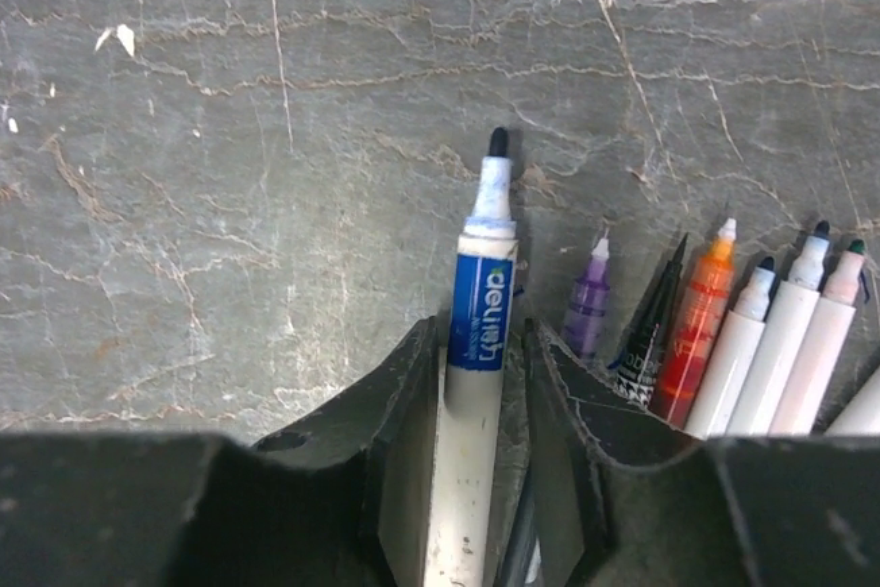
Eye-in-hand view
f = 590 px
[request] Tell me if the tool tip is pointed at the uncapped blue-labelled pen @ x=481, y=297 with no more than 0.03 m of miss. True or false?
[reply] true
